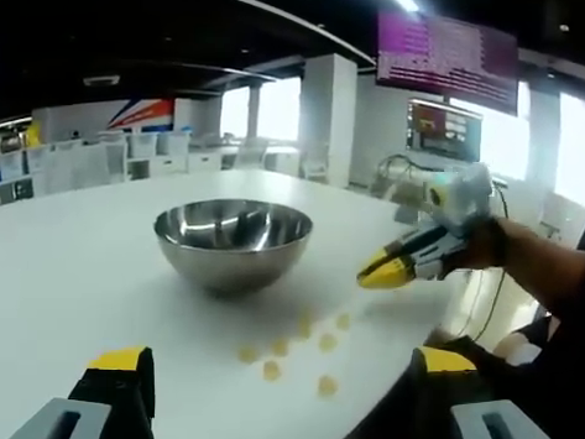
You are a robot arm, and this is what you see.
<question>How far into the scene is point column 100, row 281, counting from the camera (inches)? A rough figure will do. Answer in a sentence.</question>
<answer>Point column 100, row 281 is at a depth of 11 inches.</answer>
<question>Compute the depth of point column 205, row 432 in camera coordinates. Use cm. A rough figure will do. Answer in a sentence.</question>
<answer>The camera sees point column 205, row 432 at a depth of 13 centimetres.</answer>
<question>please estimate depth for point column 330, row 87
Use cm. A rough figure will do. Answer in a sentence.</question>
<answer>The camera sees point column 330, row 87 at a depth of 434 centimetres.</answer>
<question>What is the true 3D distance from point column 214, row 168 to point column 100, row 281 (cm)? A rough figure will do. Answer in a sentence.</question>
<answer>The distance separating point column 214, row 168 and point column 100, row 281 is roughly 246 centimetres.</answer>
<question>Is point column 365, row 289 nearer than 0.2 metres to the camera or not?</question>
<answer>No</answer>
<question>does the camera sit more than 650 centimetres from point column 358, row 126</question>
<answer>No</answer>
